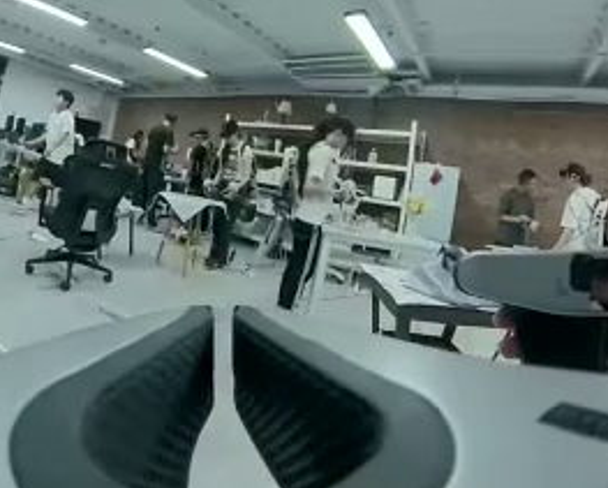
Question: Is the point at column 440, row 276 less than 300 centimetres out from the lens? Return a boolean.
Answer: true

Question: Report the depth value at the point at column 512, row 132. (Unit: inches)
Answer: 163.8

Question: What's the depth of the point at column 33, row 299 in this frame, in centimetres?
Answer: 181.4

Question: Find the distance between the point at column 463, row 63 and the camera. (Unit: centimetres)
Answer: 394.6

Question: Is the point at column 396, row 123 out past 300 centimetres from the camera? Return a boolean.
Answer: true

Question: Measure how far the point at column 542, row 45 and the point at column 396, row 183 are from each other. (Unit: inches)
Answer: 90.7

